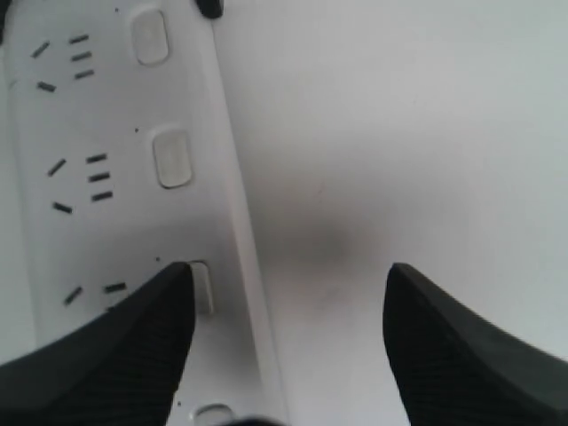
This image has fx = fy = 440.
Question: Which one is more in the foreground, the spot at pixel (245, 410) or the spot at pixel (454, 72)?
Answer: The spot at pixel (245, 410)

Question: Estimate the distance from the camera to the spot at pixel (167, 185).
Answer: 14 cm

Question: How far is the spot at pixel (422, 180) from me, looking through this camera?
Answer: 15 cm

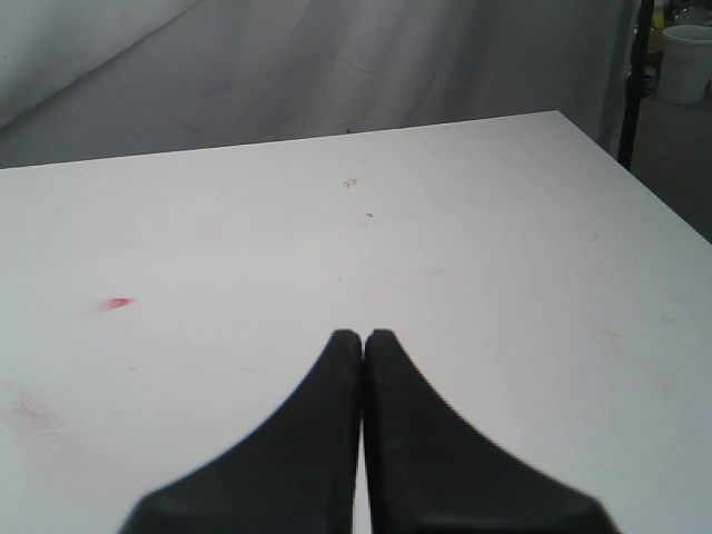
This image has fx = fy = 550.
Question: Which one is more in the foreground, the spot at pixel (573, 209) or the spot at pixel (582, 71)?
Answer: The spot at pixel (573, 209)

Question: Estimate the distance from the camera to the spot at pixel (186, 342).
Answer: 39 cm

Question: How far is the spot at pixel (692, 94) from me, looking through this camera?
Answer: 247 cm

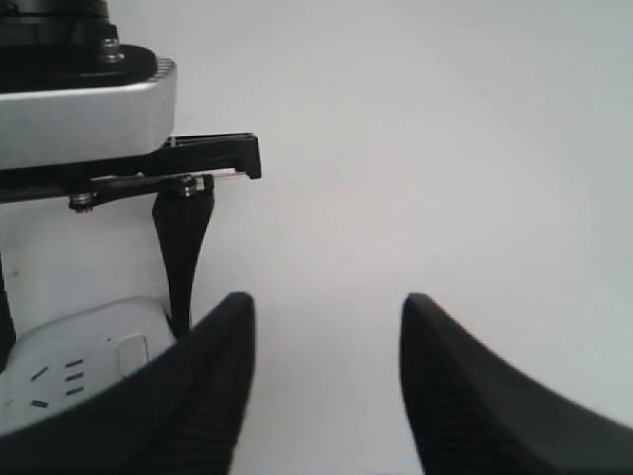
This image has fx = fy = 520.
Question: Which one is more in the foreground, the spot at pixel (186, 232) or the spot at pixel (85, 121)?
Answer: The spot at pixel (85, 121)

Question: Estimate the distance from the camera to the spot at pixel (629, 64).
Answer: 38 cm

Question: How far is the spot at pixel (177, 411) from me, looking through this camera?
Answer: 7 cm

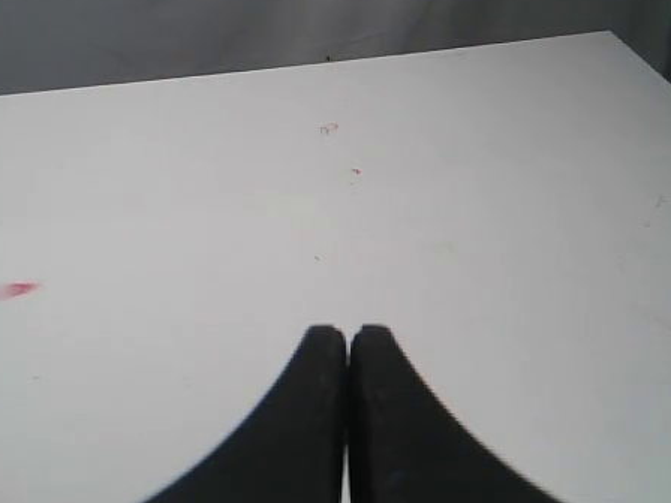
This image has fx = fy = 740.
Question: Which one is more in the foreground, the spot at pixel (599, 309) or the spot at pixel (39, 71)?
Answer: The spot at pixel (599, 309)

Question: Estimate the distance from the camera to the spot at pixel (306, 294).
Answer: 41 cm

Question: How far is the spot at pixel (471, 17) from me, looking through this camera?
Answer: 98 cm

